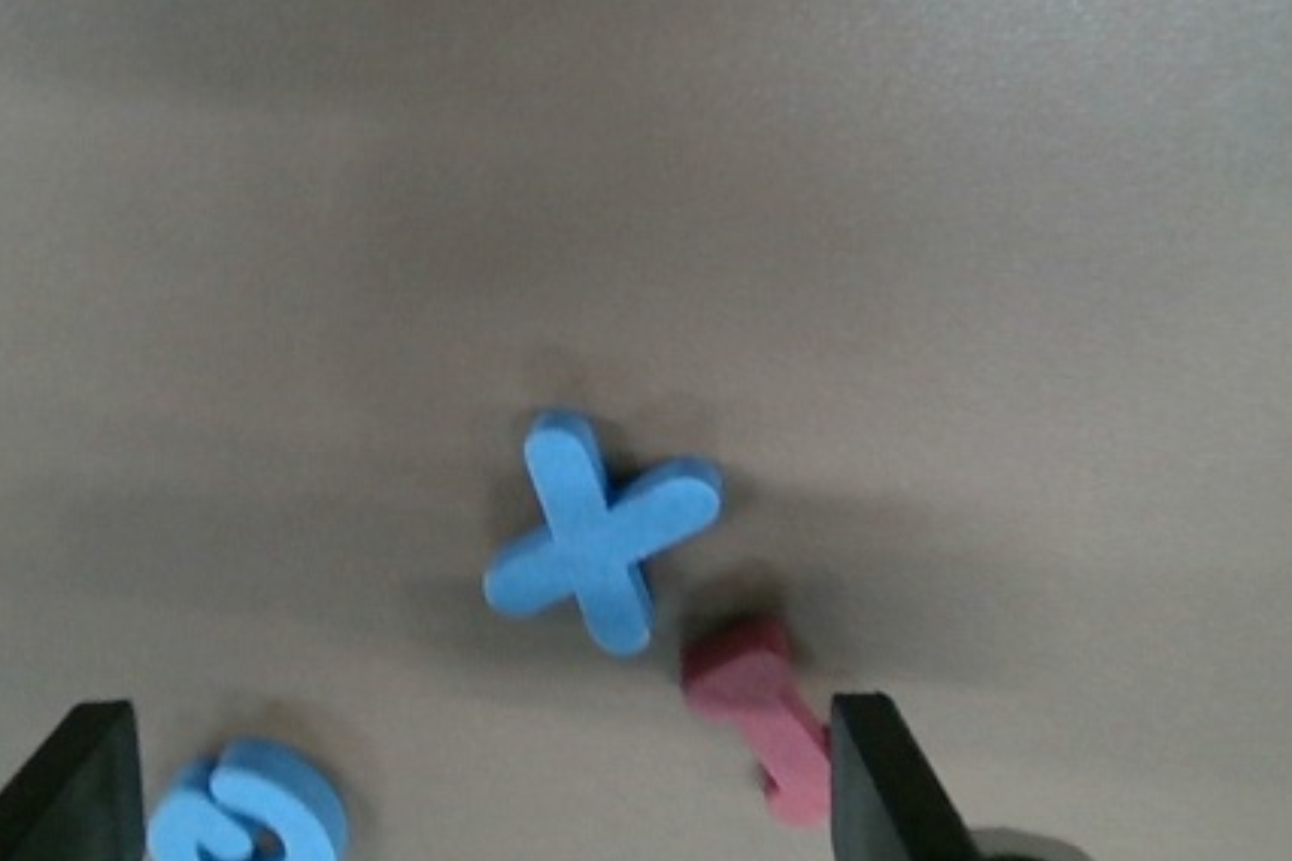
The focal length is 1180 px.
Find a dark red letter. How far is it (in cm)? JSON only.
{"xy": [768, 707], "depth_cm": 17.4}
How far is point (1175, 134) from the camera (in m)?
0.150
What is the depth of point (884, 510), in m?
0.171
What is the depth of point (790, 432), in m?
0.169
